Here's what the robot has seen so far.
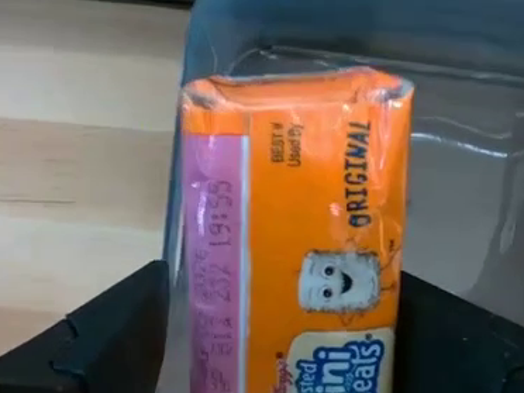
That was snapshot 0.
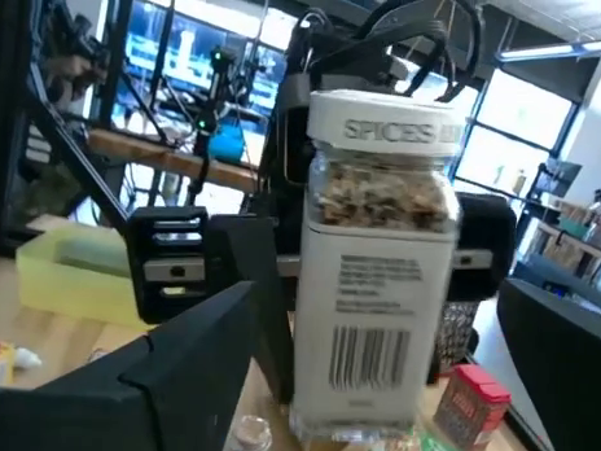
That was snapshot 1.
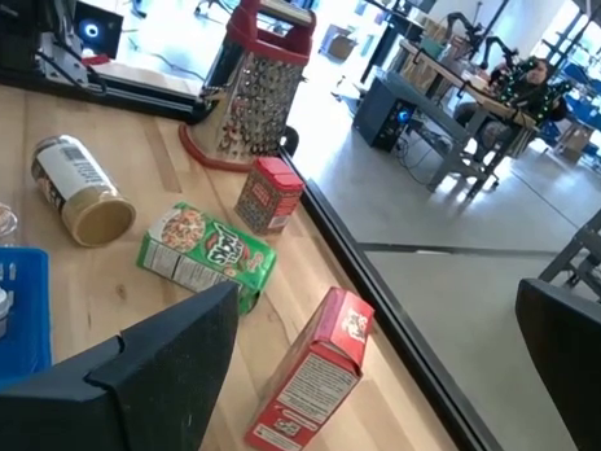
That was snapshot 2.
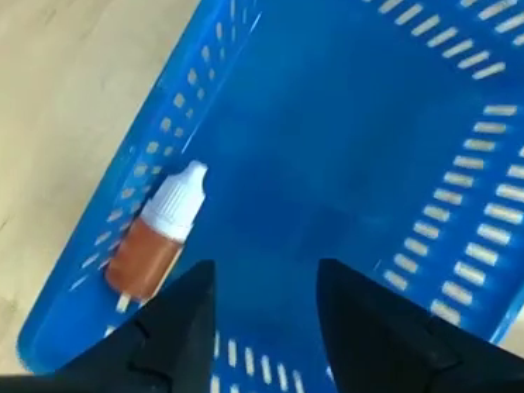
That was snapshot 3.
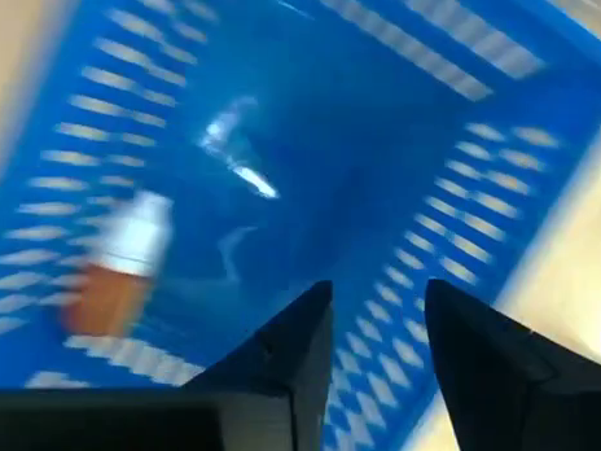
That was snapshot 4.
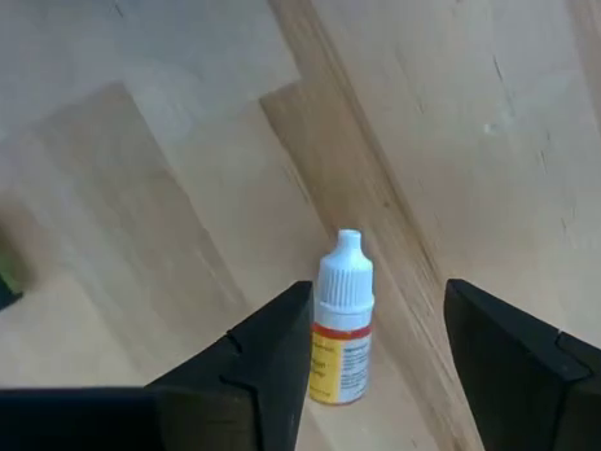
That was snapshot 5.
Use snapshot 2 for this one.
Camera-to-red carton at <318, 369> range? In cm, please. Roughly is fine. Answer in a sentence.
The red carton at <318, 369> sits about 28 cm away.
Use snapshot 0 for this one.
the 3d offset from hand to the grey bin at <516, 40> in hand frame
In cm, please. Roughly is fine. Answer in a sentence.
Travel 11 cm right, 5 cm up and 11 cm forward.
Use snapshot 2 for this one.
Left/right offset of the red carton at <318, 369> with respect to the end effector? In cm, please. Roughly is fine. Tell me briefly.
Just about 3 cm left.
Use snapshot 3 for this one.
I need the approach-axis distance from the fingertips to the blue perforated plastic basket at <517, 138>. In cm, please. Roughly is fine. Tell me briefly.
5 cm in the pointing direction.
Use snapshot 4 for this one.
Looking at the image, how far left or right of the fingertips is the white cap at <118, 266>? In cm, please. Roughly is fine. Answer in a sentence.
My estimate is 9 cm left.
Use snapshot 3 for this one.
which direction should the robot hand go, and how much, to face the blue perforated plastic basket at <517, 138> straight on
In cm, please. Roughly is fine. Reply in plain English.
8 cm right and 2 cm up to line up with the blue perforated plastic basket at <517, 138>.
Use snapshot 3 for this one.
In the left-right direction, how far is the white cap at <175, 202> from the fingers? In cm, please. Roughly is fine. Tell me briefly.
Roughly 3 cm left for the white cap at <175, 202>.
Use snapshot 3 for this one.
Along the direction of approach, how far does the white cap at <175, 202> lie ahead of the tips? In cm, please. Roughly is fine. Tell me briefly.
Looks like 4 cm.
